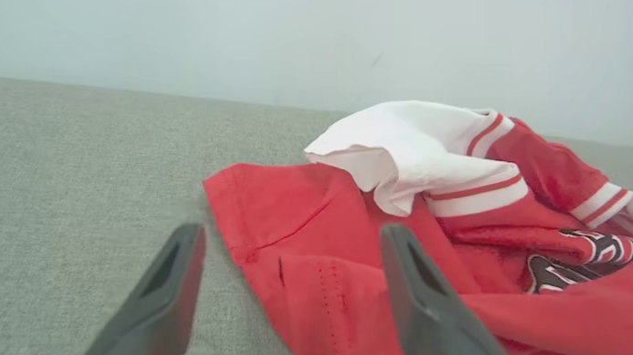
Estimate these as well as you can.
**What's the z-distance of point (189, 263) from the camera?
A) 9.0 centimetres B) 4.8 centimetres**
A

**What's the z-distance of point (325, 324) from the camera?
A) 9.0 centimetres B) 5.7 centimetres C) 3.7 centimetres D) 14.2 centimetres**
D

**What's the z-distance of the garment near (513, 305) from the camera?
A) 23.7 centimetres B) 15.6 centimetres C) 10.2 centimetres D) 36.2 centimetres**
B

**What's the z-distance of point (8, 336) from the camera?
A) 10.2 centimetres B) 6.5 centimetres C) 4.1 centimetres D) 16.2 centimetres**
D

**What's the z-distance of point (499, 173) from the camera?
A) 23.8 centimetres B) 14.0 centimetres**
A

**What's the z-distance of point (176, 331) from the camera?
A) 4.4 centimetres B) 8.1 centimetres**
B

